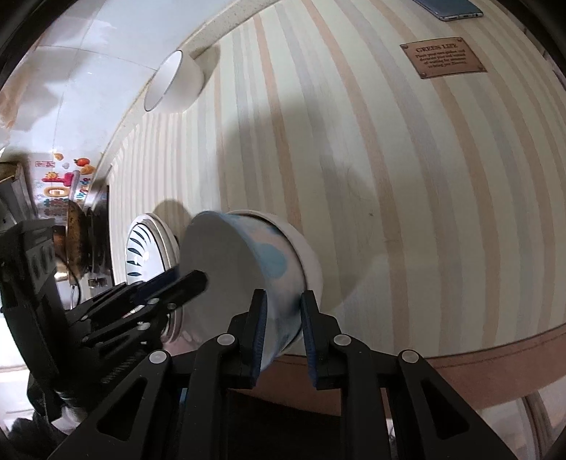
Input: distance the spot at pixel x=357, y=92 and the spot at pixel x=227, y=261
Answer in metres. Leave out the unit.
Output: 0.179
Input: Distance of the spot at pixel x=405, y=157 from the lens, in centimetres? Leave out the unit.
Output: 14.5
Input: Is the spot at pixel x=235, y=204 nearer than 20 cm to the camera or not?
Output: nope
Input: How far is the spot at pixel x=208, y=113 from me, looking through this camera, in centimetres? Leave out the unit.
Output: 26.7
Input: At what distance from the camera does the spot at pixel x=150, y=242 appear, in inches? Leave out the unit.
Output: 12.1
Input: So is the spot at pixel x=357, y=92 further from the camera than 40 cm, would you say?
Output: nope
